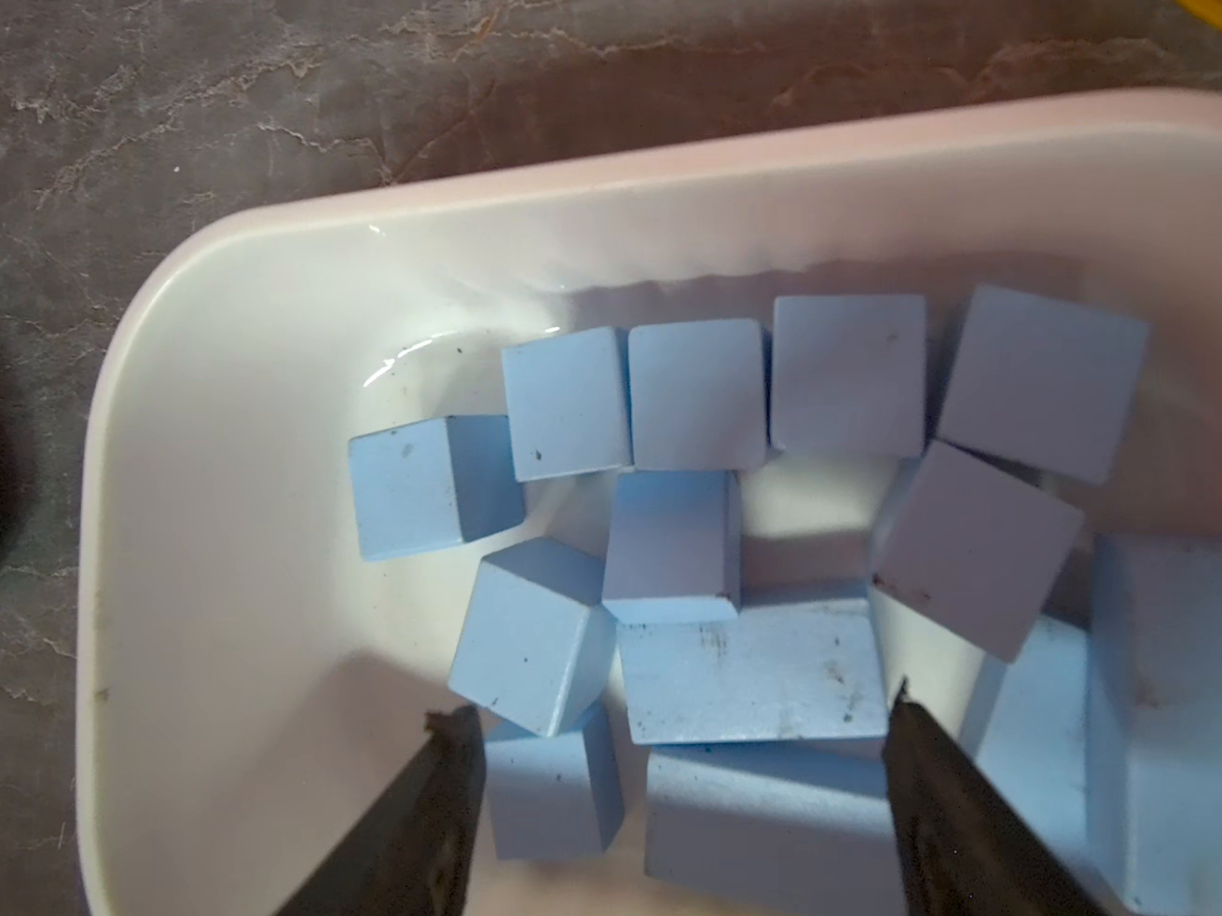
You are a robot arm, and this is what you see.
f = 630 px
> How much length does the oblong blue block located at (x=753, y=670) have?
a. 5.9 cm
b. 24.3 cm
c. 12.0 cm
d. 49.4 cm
a
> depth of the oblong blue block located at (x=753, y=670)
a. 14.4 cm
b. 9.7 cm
a
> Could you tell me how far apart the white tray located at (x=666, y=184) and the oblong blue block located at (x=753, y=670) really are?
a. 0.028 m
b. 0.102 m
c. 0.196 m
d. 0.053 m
b
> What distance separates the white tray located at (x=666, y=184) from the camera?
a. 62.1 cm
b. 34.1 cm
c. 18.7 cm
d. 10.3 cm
d
